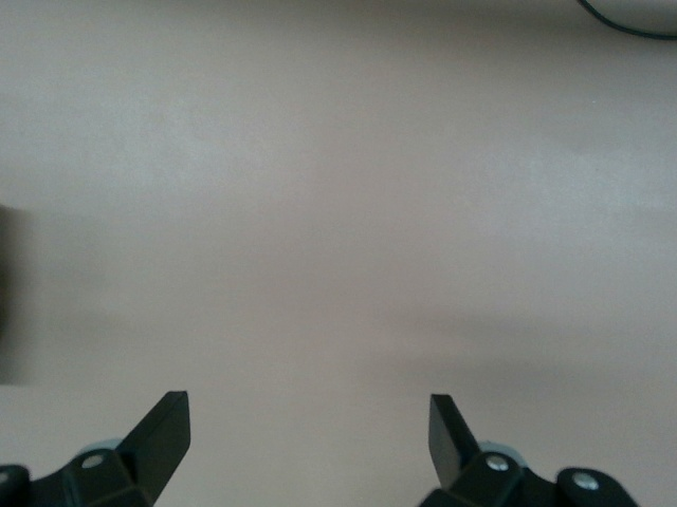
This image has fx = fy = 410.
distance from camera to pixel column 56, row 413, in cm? 58.5 centimeters
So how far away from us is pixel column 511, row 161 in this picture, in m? 0.556 meters
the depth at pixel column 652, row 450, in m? 0.600 meters
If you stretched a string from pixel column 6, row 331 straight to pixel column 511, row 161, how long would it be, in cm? 74.3 centimeters
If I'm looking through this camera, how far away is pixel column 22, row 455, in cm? 59.1 centimeters
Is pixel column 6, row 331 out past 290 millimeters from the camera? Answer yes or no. yes
